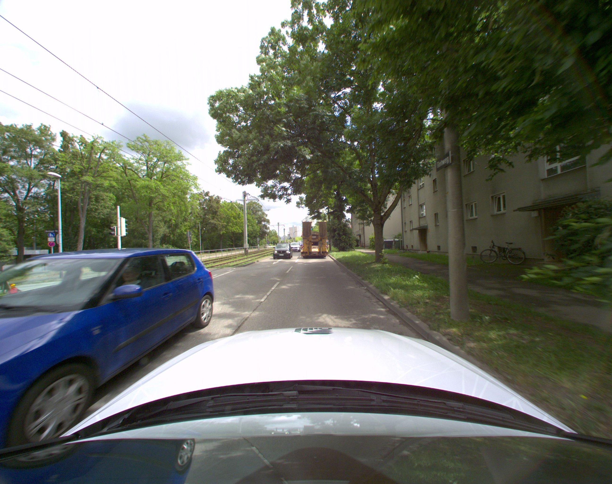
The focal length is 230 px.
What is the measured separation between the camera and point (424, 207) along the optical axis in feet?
73.1

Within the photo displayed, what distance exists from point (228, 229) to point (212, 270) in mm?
50692

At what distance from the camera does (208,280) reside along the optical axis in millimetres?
4365

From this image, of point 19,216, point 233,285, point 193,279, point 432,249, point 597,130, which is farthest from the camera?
point 19,216

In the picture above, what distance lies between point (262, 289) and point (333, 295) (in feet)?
7.94

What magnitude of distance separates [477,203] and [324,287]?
450 inches

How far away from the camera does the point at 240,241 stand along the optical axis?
67.4m

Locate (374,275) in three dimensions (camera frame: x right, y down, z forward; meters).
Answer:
(2.36, 1.27, 8.40)

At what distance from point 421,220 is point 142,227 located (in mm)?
34959

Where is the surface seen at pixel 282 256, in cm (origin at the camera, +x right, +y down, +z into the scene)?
(-268, 150, 2178)

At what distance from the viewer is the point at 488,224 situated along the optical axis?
1249 cm

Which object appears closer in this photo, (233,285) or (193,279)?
(193,279)

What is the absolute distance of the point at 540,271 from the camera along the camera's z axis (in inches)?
83.7

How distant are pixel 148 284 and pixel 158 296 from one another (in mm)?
335

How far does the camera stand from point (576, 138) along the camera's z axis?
2.20 meters

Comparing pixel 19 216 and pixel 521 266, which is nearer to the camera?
pixel 521 266

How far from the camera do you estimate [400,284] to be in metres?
6.47

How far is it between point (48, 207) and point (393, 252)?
38.3m

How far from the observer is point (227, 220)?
5171 cm

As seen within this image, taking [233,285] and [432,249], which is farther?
[432,249]

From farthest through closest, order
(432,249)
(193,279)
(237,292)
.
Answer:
(432,249), (237,292), (193,279)

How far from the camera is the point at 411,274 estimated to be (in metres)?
7.83

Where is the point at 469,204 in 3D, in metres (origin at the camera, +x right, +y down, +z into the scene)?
(10.11, -2.26, 14.53)
